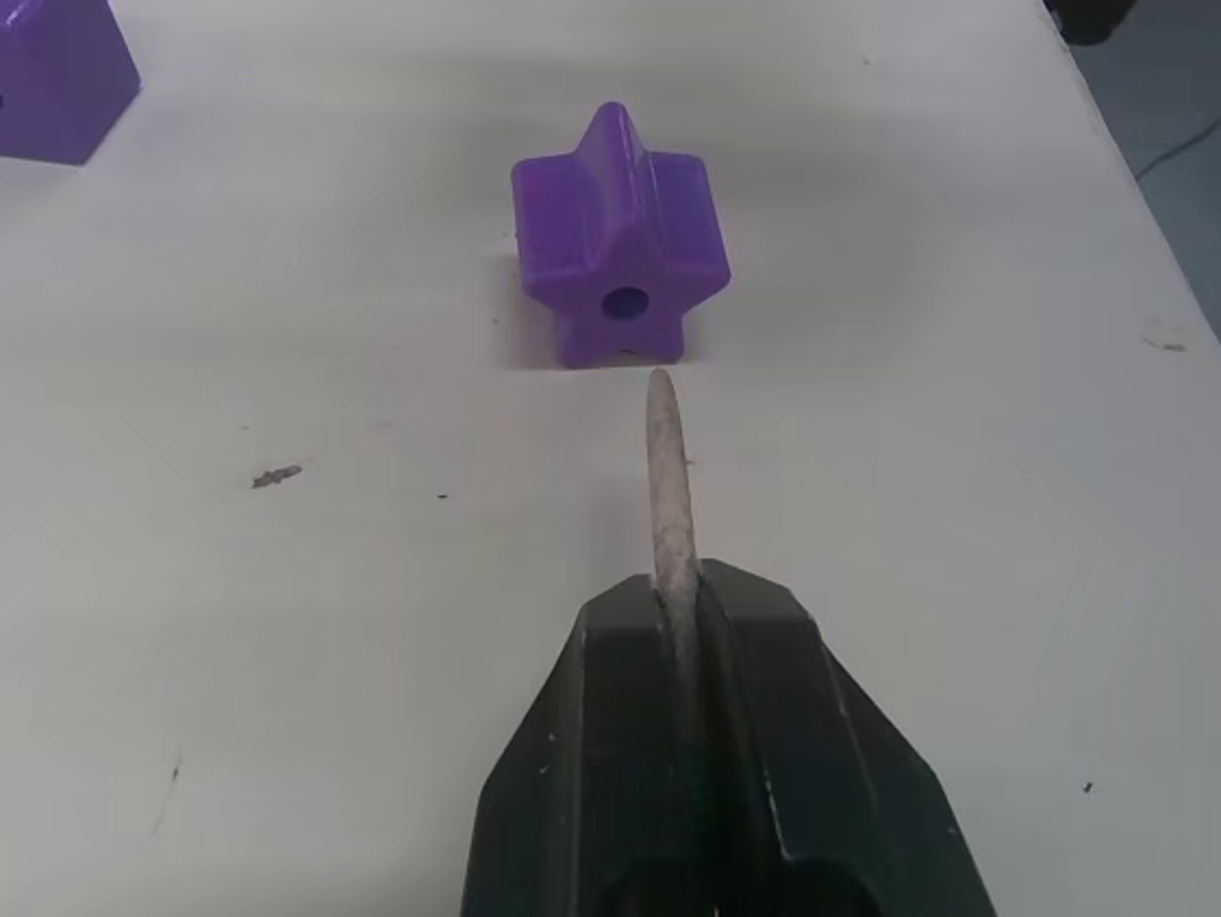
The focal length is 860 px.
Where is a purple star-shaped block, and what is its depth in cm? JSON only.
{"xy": [620, 233], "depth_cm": 12.2}
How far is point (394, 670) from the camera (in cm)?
11.1
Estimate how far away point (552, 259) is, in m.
0.13
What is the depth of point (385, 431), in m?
0.13
